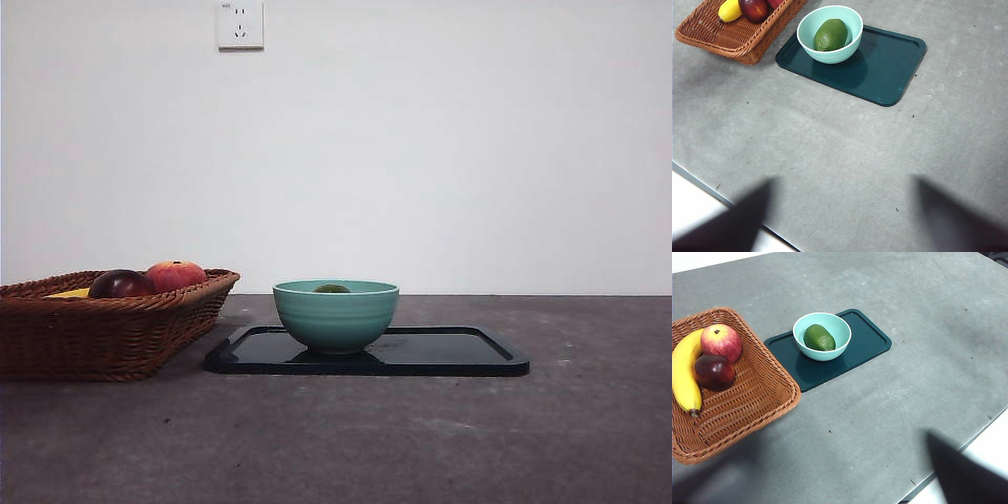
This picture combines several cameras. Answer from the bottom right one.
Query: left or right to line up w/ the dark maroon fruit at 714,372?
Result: Should be left.
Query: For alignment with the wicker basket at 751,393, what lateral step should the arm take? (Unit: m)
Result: 0.174 metres to the left to line up with the wicker basket at 751,393.
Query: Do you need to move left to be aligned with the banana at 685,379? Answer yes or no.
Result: Yes.
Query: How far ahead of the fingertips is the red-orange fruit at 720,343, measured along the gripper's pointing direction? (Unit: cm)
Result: 31.8 centimetres from the fingertips.
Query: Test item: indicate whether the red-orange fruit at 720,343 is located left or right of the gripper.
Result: Left for the red-orange fruit at 720,343.
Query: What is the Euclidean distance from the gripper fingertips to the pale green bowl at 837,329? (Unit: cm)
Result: Roughly 42.8 centimetres.
